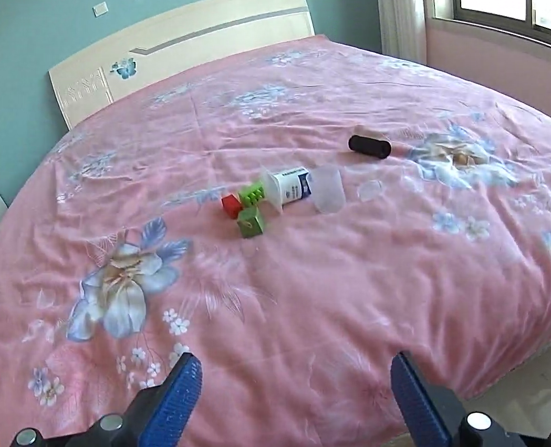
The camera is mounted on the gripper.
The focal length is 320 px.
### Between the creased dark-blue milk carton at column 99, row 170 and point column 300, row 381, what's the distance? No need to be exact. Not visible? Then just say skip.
skip

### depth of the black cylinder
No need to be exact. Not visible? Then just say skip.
22 inches from the camera.

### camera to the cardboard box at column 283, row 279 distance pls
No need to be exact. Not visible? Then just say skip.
skip

